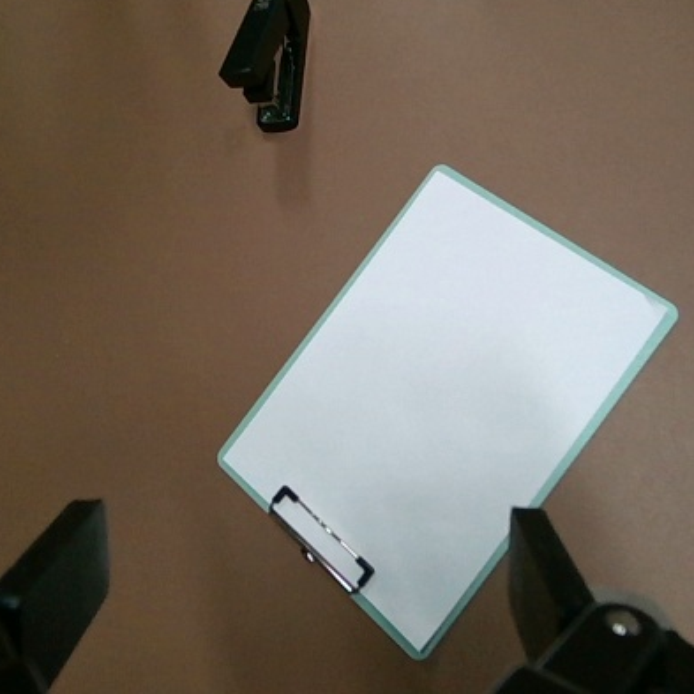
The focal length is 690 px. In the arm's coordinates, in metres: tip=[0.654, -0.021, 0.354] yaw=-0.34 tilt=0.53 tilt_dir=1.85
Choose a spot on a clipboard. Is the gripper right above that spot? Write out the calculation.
Clipboard: pixel (467, 362)
Where the gripper would land: (502, 497)
Gap right in the image: about -0.019 m
Gap up in the image: about 0.098 m
Image right, in the arm's axes = (cos(yaw), sin(yaw)) = (cos(-0.34), sin(-0.34)) = (0.943, -0.333)
Image up, in the arm's axes = (-sin(yaw), cos(yaw)) = (0.333, 0.943)
Move = gap right * image right + gap up * image up = -0.019 * (0.943, -0.333) + 0.098 * (0.333, 0.943) = (0.015, 0.099) m
Target = tip + move = (0.654, -0.021) + (0.015, 0.099) = (0.669, 0.078) m
Length of the move = sqrt(0.015^2 + 0.099^2) = 0.100 m
Lined up (within 0.02 m)? 0.100 >= 0.02, so no
